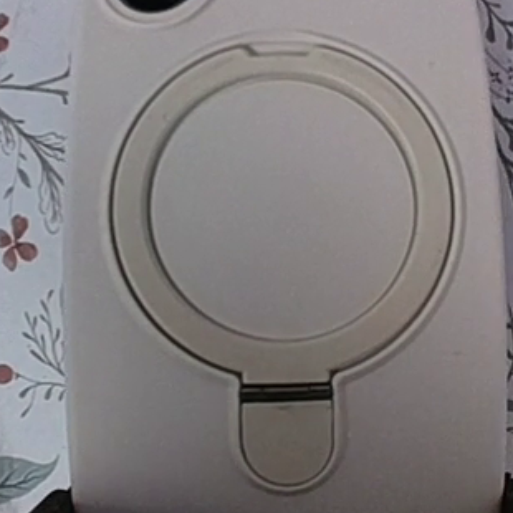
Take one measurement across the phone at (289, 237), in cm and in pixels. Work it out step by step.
Actual size ~ 7.2 cm
Edges: (67, 237), (500, 237)
Size in pixels = 500 - 67 = 433 px
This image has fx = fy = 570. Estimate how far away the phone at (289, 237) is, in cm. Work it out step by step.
Depth = focal length * actual size / size in pixels = 570 * 7.2 / 433 = 9.5 cm
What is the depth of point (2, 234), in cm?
13.9
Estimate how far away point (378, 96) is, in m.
0.09
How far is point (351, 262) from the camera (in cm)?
8.8
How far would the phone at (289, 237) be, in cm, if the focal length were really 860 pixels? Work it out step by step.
Depth = focal length * actual size / size in pixels = 860 * 7.2 / 433 = 14.3 cm
